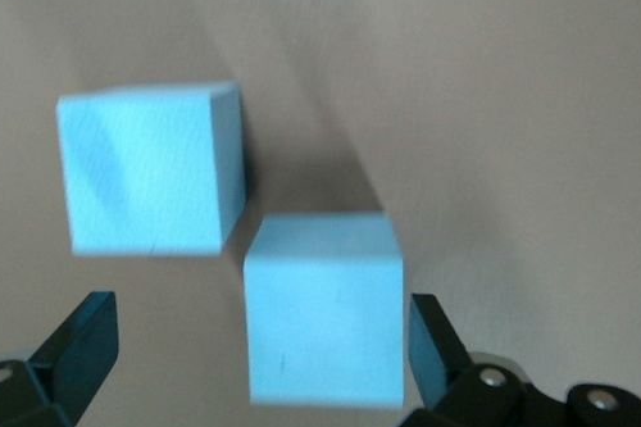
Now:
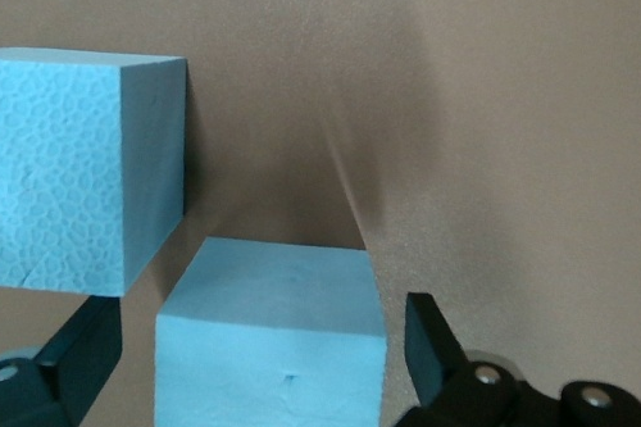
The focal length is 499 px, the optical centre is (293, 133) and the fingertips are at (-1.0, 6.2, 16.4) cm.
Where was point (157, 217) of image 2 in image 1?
[232, 202]
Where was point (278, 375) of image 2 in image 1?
[331, 296]
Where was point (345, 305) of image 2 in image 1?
[372, 248]
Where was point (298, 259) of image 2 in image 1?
[335, 223]
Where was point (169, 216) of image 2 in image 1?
[238, 202]
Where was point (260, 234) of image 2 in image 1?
[305, 209]
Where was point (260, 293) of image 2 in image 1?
[311, 245]
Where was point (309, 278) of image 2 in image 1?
[345, 234]
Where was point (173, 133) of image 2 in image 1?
[236, 140]
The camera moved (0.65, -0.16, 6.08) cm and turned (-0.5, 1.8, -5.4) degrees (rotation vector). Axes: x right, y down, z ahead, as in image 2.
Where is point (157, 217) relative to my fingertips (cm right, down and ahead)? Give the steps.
In image 1: (232, 202)
Lens distortion: small
With the camera's turn undone = (232, 202) rotated by (0.5, -1.8, 5.4) degrees = (210, 191)
Parallax in x = 210 - 157 = 53 px
Pixels from centre = 210 - 293 = -83 px
Depth = (focal length · move right - pixels from centre · move ahead) / parallax = (499 · 0.65 - (-83) · 6.08) / 53 = (324.35 - (-504.64)) / 53 = 828.99 / 53 = 15.6 cm
Right of the camera = (x - centre x) · depth / focal length = (157 - 293) · 15.6 / 499 = -4.3 cm
Down from the camera = (y - centre y) · depth / focal length = (217 - 133) · 15.6 / 499 = 2.6 cm
From the fingertips = (right, down, depth) - fingertips = (-4.3, 2.6, 15.6) - (-1.0, 6.2, 16.4) = (-3.3, -3.6, -0.8) cm
Between the fingers? no
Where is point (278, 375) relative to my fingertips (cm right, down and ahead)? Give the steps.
In image 1: (331, 296)
Lens distortion: small
With the camera's turn undone = (331, 296) rotated by (0.5, -1.8, 5.4) degrees = (300, 293)
Parallax in y = 293 - 375 = -82 px
Pixels from centre = 293 - 133 = 160 px
Depth = (focal length · move down - pixels from centre · move ahead) / parallax = (499 · (-0.16) - 160 · 6.08) / (-82) = (-79.84 - 972.8) / (-82) = -1052.64 / (-82) = 12.8 cm
Right of the camera = (x - centre x) · depth / focal length = (278 - 293) · 12.8 / 499 = -0.4 cm
Down from the camera = (y - centre y) · depth / focal length = (375 - 133) · 12.8 / 499 = 6.2 cm
From the fingertips = (right, down, depth) - fingertips = (-0.4, 6.2, 12.8) - (-1.0, 6.2, 16.4) = (0.6, 0.0, -3.6) cm
Between the fingers? maybe
